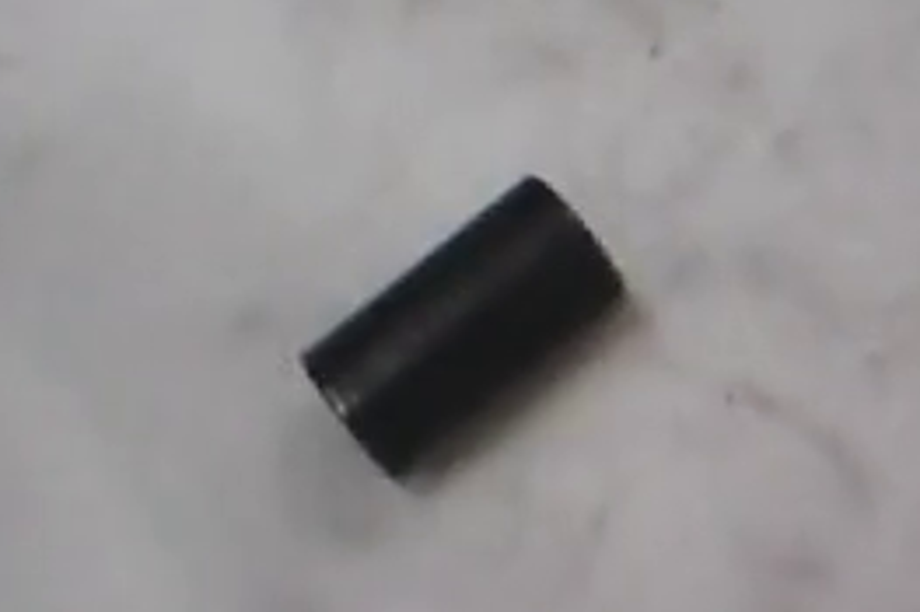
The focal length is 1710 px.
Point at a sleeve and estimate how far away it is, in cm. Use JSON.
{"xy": [463, 323], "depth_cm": 18.6}
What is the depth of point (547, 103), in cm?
20.7
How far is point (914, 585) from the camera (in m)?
0.192
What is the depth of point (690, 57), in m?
0.207
